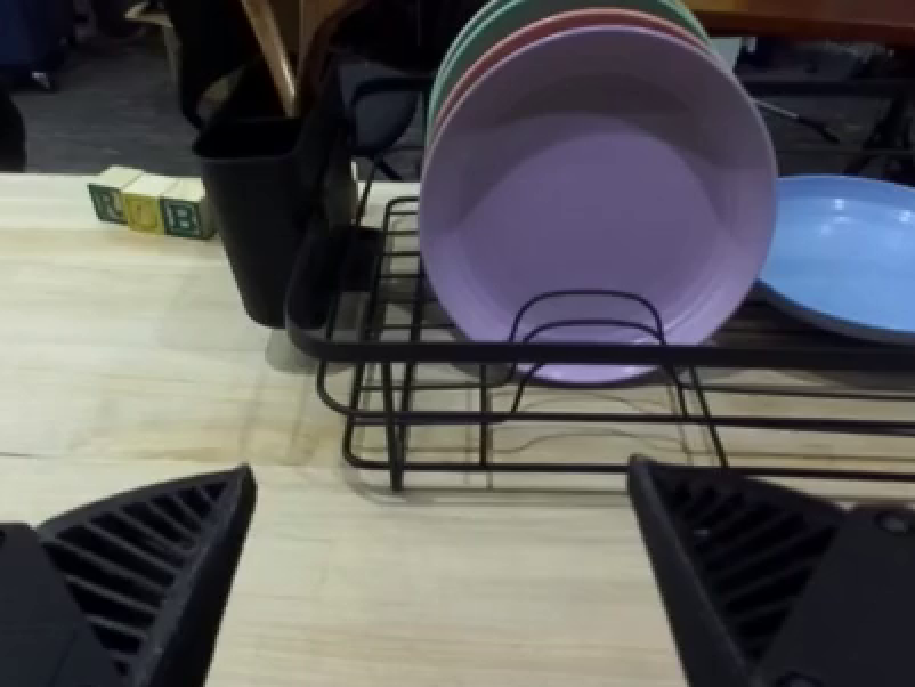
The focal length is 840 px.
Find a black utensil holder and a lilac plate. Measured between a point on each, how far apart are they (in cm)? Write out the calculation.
Black utensil holder: pixel (279, 183), depth ~ 38.2 cm
Lilac plate: pixel (598, 167), depth ~ 42.1 cm
Difference in the image plane ~ 15.5 cm
Depth difference = 42.1 - 38.2 = 3.9 cm
Distance = sqrt(difference in the image plane**2 + depth difference**2) = sqrt(15.5**2 + 3.9**2) = 16.0 cm
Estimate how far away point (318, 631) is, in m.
0.34
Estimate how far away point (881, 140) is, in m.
2.09
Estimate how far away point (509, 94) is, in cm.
39.9
